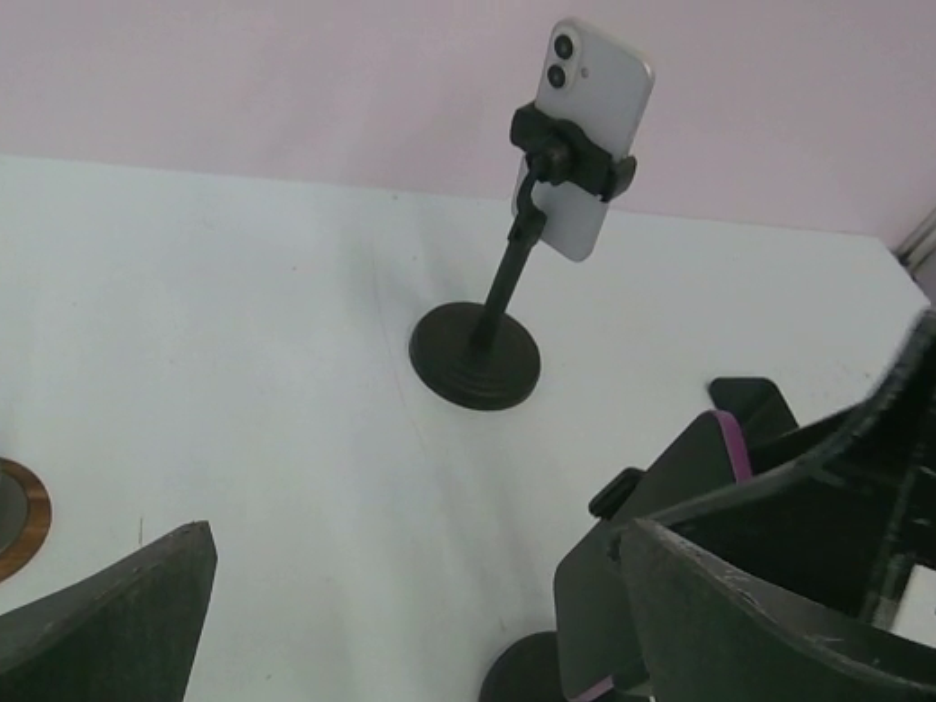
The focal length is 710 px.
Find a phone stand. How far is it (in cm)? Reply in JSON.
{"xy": [474, 351], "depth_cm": 58.8}
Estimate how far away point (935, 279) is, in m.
0.89
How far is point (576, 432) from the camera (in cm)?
58.3
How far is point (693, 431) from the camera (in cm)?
26.8
